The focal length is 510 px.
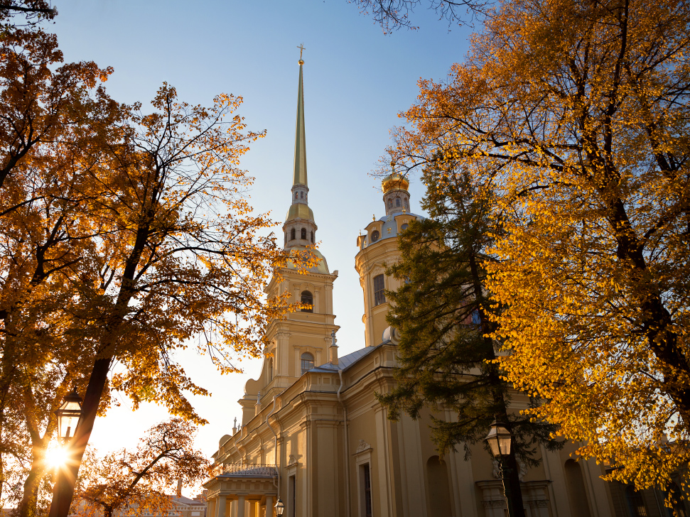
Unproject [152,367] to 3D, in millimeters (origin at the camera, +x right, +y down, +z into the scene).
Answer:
(-3702, 2097, 9716)

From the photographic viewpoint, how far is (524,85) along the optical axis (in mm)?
10326

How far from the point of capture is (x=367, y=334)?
92.7 feet

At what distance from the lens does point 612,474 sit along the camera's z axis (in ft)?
28.4

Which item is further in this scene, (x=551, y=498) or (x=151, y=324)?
(x=551, y=498)

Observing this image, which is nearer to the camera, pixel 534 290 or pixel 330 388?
pixel 534 290

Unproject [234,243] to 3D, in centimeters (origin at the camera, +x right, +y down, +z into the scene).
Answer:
(-233, -30, 1066)

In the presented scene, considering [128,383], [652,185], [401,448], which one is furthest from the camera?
[401,448]

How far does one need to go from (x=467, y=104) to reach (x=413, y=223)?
16.2ft

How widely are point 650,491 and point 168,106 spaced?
2658cm

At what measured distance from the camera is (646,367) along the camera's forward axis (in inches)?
305

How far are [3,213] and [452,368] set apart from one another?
10603 millimetres

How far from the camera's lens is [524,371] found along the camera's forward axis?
346 inches

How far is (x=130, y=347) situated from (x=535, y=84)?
349 inches

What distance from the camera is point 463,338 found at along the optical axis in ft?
44.2

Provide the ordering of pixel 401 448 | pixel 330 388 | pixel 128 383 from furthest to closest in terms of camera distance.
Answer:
pixel 330 388
pixel 401 448
pixel 128 383

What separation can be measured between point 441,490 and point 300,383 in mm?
8552

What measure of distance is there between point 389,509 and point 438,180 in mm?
11949

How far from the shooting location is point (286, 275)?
1364 inches

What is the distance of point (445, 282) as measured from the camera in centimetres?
1399

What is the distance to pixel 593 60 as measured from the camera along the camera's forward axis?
10.1m

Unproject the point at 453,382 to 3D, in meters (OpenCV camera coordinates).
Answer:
(2.89, 3.33, 13.74)

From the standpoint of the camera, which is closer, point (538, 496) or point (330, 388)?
point (538, 496)
